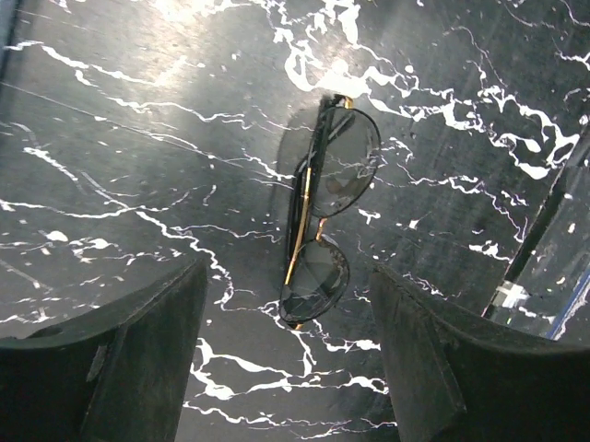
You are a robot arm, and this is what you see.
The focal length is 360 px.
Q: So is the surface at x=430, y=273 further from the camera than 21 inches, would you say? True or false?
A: False.
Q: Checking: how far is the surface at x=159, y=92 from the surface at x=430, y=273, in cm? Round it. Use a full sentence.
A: The estimated distance from the surface at x=430, y=273 to the surface at x=159, y=92 is 21 centimeters.
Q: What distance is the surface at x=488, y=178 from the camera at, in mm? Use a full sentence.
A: The depth of the surface at x=488, y=178 is 249 millimeters.
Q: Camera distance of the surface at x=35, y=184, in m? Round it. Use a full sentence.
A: The depth of the surface at x=35, y=184 is 0.19 meters.
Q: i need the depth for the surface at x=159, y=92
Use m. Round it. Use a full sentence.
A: The surface at x=159, y=92 has a depth from the camera of 0.19 meters.
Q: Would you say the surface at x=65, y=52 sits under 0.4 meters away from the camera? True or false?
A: True.
